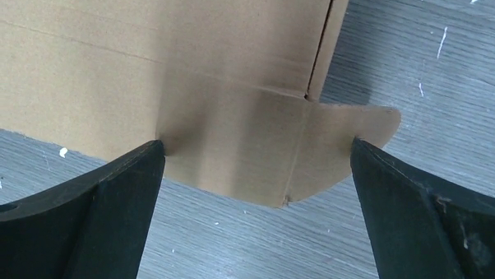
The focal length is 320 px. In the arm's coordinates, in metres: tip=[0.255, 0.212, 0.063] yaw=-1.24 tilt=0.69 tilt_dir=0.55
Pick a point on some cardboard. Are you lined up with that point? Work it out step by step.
Cardboard: pixel (182, 25)
Spot straight below the gripper: (254, 145)
Error right in the image: about -0.026 m
Error up in the image: about 0.053 m
Image right, in the arm's axes = (cos(yaw), sin(yaw)) = (cos(-1.24), sin(-1.24)) = (0.325, -0.946)
Image up, in the arm's axes = (-sin(yaw), cos(yaw)) = (0.946, 0.325)
Move = error right * image right + error up * image up = -0.026 * (0.325, -0.946) + 0.053 * (0.946, 0.325) = (0.042, 0.042) m
Goal = tip + move = (0.255, 0.212) + (0.042, 0.042) = (0.297, 0.254) m
Distance to move = sqrt(0.042^2 + 0.042^2) = 0.059 m
Lined up (within 0.02 m)? 0.059 >= 0.02, so no
